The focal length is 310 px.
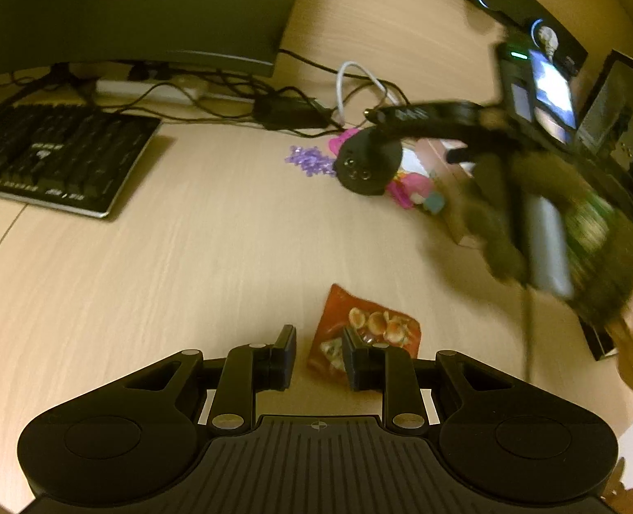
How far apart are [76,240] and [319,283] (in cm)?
21.0

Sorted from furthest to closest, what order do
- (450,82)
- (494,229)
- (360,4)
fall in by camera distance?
(450,82) > (360,4) > (494,229)

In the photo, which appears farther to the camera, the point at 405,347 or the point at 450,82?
the point at 450,82

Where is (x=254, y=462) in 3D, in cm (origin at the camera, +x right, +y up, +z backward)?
(-1.2, -3.9, -4.8)

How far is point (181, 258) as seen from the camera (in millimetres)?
222

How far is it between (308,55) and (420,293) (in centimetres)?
38.8

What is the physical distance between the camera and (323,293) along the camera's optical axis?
24.3cm

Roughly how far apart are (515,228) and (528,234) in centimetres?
1.1

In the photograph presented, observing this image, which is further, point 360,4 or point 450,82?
point 450,82

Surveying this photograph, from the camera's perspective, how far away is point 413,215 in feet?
1.198

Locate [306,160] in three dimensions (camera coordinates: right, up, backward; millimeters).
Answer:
(-13, 120, -367)

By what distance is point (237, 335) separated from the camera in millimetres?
198

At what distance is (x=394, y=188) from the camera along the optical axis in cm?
37.1

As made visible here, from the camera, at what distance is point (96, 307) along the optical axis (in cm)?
17.1

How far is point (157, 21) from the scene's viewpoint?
23.3 centimetres

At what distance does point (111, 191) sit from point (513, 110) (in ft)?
0.998

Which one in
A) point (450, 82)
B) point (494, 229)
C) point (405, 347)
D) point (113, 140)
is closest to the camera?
point (494, 229)

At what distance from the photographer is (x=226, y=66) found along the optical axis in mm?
288

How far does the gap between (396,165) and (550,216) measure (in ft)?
0.711

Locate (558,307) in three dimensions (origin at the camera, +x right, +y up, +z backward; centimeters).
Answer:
(37.1, -7.7, -35.6)

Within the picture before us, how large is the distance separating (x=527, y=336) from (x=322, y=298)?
255 mm

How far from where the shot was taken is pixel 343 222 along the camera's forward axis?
311 millimetres

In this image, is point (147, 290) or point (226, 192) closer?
point (147, 290)
